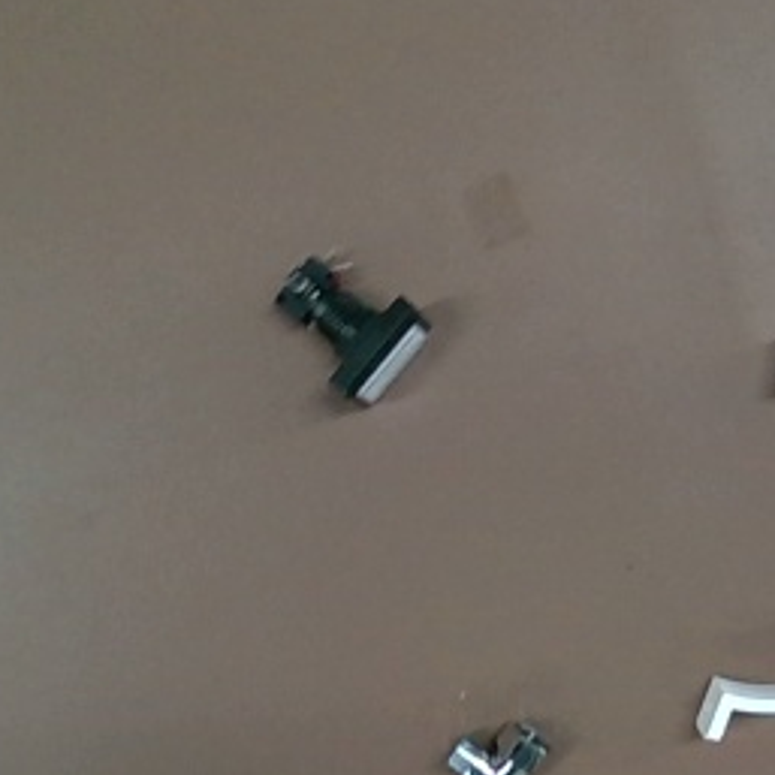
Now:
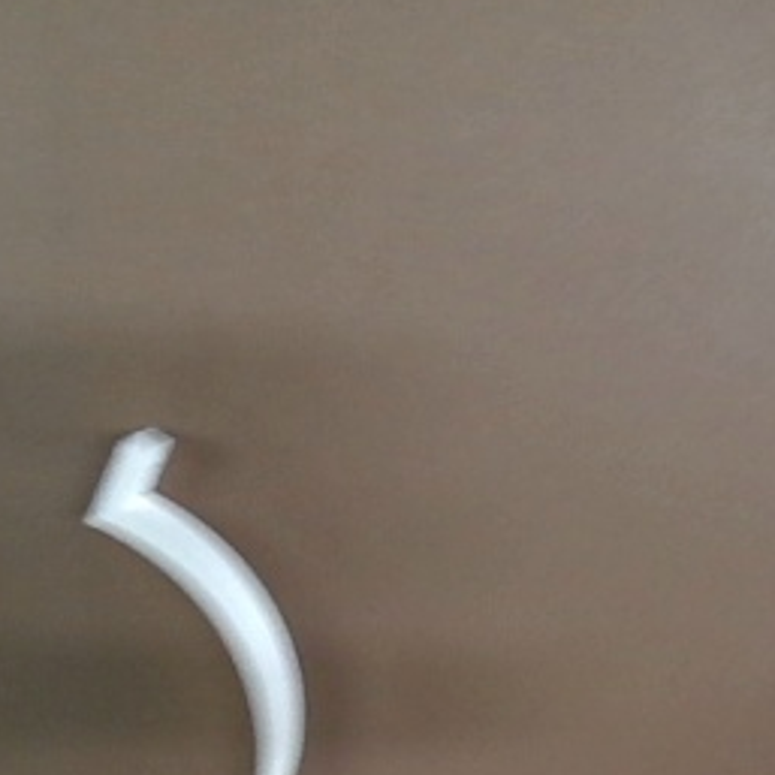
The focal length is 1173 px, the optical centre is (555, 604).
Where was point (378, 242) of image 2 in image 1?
out of view
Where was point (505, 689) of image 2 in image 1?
out of view
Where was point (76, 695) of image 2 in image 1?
out of view
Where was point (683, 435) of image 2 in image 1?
out of view
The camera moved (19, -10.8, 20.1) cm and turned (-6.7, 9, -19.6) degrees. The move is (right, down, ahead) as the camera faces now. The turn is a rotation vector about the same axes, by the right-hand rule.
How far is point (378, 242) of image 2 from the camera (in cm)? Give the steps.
Match in image 1: out of view, so can't triangulate
Depth ≈ 33.0 cm
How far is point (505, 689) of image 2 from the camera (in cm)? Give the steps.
Match in image 1: out of view, so can't triangulate
Depth ≈ 37.4 cm
